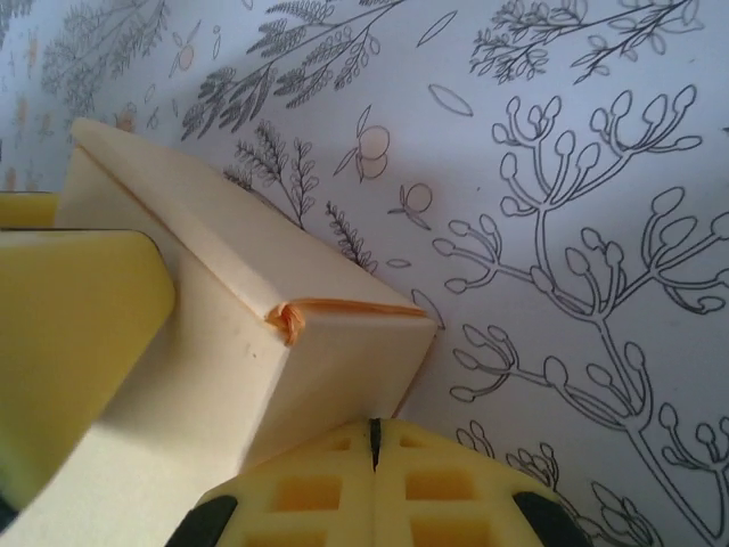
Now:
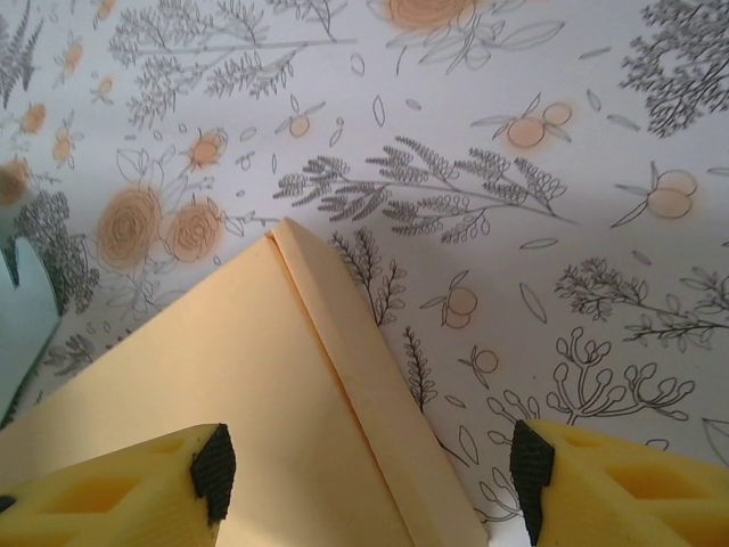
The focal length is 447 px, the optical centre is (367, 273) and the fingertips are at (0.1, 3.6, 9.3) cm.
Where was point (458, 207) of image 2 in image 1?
[342, 43]
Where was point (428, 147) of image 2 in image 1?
[297, 1]
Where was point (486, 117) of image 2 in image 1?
out of view
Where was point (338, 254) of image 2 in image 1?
[245, 162]
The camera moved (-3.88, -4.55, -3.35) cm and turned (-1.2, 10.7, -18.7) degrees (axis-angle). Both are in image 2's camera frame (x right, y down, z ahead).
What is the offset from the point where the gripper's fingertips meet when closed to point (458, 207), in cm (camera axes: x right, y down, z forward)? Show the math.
Match in image 1: (342, 43)
Lens distortion: small
Corrected for the turn = (342, 43) rotated by (1.2, -10.7, 18.7) degrees = (337, 19)
Disparity in y = 19 - 207 = -188 px
Pixels from centre = 19 - 273 = -254 px
Depth = (focal length · move down - pixels from centre · move ahead) / disparity = (447 · (-4.55) - (-254) · (-3.35)) / (-188) = (-2033.85 - 850.9) / (-188) = -2884.75 / (-188) = 15.3 cm
Right of the camera = (x - centre x) · depth / focal length = (458 - 367) · 15.3 / 447 = 3.1 cm
Down from the camera = (y - centre y) · depth / focal length = (207 - 273) · 15.3 / 447 = -2.3 cm
From the fingertips = (right, down, depth) - fingertips = (3.1, -2.3, 15.3) - (0.1, 3.6, 9.3) = (3.0, -5.9, 6.0) cm
Between the fingers? no
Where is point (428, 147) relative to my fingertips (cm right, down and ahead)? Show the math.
Match in image 1: (297, 1)
Lens distortion: small
Corrected for the turn = (297, 1) rotated by (1.2, -10.7, 18.7) degrees = (307, -42)
Disparity in y = -42 - 147 = -189 px
Pixels from centre = -42 - 273 = -315 px
Depth = (focal length · move down - pixels from centre · move ahead) / disparity = (447 · (-4.55) - (-315) · (-3.35)) / (-189) = (-2033.85 - 1055.25) / (-189) = -3089.1 / (-189) = 16.3 cm
Right of the camera = (x - centre x) · depth / focal length = (428 - 367) · 16.3 / 447 = 2.2 cm
Down from the camera = (y - centre y) · depth / focal length = (147 - 273) · 16.3 / 447 = -4.6 cm
From the fingertips = (right, down, depth) - fingertips = (2.2, -4.6, 16.3) - (0.1, 3.6, 9.3) = (2.1, -8.2, 7.0) cm
Between the fingers? no
